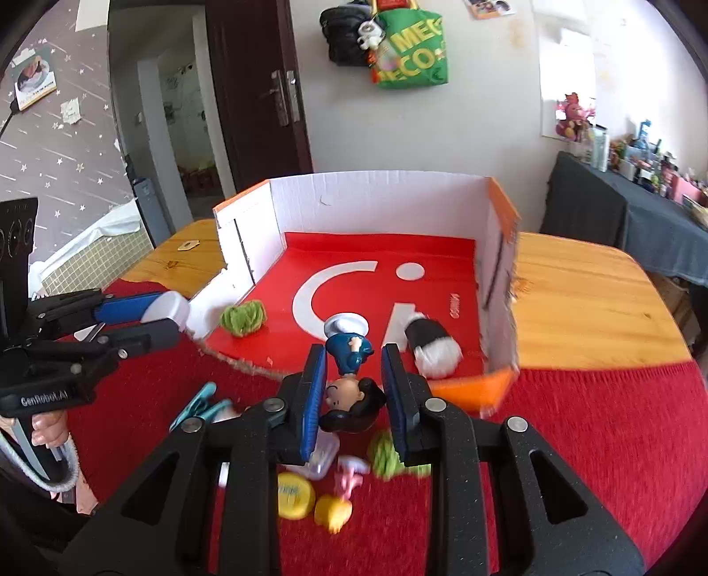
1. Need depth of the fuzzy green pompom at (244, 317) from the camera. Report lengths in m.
0.243 meters
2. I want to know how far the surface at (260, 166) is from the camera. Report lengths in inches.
52.5 inches
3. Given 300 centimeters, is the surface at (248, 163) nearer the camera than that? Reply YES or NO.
YES
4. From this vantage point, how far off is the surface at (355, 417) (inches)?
3.5 inches
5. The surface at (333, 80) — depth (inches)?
43.3 inches
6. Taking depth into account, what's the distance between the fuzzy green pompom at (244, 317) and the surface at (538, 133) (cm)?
136.1 centimeters
